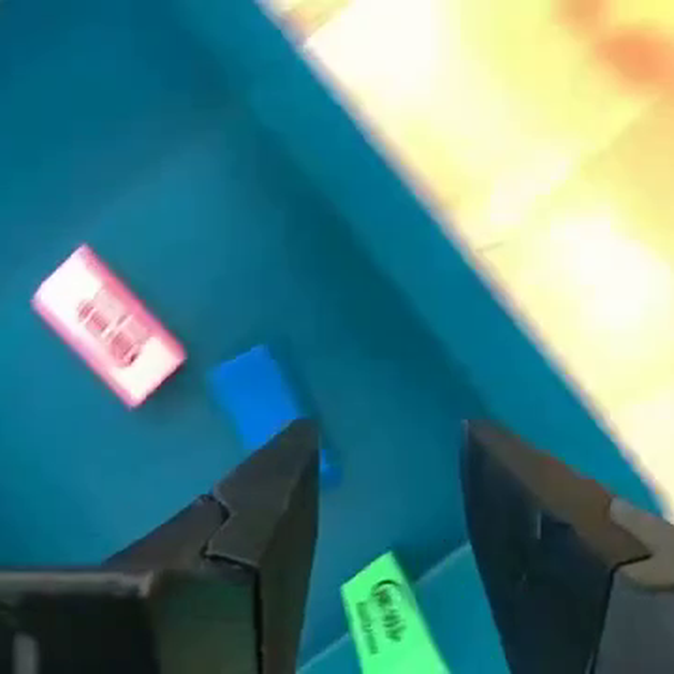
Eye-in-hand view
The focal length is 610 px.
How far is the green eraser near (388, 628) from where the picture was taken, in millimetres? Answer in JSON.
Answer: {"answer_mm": 165}
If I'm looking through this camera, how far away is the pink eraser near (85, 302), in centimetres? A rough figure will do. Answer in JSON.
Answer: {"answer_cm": 19}
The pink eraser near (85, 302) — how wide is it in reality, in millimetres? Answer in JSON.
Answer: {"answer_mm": 24}
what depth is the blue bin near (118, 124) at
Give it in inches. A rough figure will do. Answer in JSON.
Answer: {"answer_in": 8}
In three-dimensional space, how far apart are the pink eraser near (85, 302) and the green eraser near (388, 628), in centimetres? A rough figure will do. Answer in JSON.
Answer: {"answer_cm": 13}
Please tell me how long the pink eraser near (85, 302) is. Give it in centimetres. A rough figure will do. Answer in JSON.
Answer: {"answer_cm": 5}
